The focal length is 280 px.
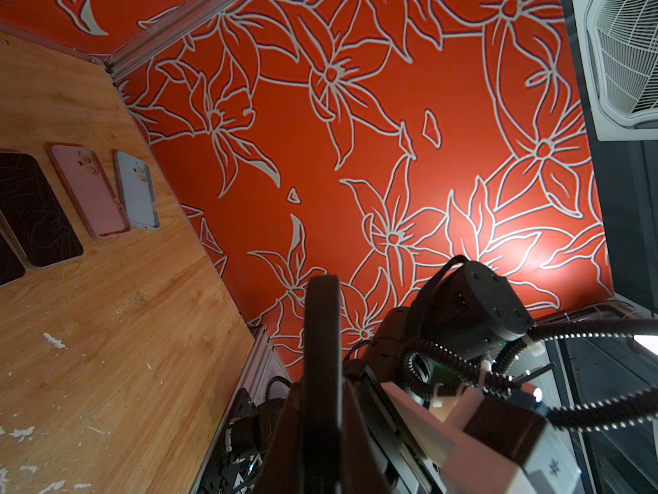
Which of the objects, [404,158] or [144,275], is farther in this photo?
[404,158]

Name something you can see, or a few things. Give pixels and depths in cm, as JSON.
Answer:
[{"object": "pink case", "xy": [90, 191], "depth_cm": 43.6}]

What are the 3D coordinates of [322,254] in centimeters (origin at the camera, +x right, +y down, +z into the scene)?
(-1.9, 1.9, 77.0)

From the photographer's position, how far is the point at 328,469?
74mm

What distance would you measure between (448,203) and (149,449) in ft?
2.450

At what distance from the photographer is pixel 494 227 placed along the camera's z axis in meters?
0.729

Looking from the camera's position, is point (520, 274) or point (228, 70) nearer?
point (228, 70)

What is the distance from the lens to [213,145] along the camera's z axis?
689 mm

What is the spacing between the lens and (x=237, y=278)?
2.632ft

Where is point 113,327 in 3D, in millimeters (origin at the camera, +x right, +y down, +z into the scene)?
(-325, 112, 403)

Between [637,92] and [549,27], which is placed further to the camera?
[637,92]

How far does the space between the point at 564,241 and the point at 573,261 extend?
62 mm

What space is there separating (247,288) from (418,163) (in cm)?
56.5

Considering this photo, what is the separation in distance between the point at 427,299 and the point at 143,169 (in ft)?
2.030

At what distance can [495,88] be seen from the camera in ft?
2.079

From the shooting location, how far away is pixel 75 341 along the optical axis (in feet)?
1.147

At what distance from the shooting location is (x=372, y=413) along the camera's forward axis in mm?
172

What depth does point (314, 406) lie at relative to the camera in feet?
0.245
